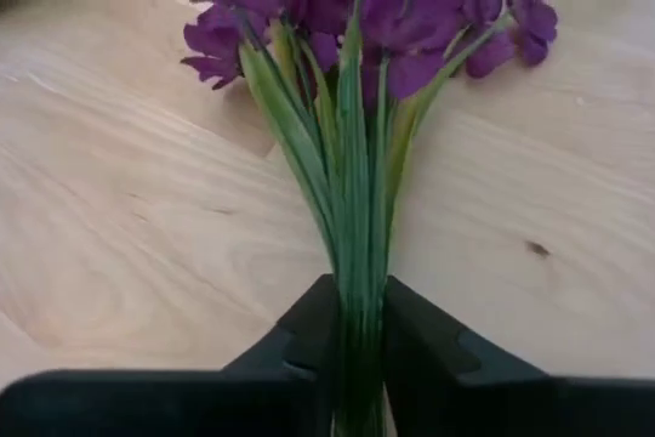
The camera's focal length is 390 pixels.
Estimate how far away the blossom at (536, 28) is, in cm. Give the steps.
True span: about 1.4 cm
Opposite edges: (518, 33), (557, 23)
Span in the image = sqrt((557 - 518)^2 + (33 - 23)^2) = 40 px
Depth = focal length * true span / span in the image = 390 * 1.4 / 40 = 13.7 cm
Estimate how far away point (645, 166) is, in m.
0.118
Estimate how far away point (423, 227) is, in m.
0.123
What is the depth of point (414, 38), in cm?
11.4
